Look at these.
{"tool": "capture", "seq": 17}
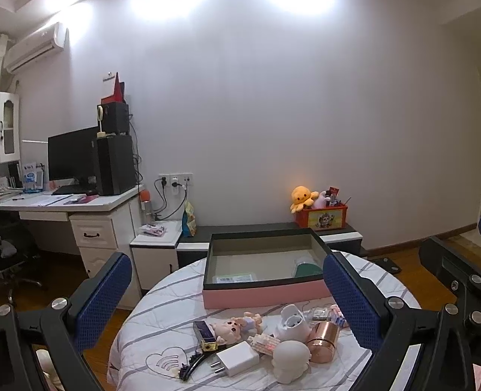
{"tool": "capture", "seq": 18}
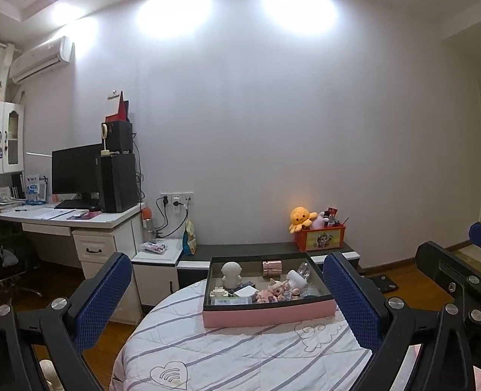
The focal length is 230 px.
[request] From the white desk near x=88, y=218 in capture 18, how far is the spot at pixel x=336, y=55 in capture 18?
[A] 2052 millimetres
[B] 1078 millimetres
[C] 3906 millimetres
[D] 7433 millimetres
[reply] A
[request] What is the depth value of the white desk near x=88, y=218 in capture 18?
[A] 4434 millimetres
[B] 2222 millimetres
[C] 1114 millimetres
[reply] C
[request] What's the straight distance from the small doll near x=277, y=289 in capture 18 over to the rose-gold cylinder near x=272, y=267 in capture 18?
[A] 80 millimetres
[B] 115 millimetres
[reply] B
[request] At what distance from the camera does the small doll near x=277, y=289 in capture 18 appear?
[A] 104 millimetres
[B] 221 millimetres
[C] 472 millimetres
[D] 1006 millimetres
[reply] C
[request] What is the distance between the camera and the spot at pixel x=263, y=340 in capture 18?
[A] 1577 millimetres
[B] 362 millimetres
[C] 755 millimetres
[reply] B
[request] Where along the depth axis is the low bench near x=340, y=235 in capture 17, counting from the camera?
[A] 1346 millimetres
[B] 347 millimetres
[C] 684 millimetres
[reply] A
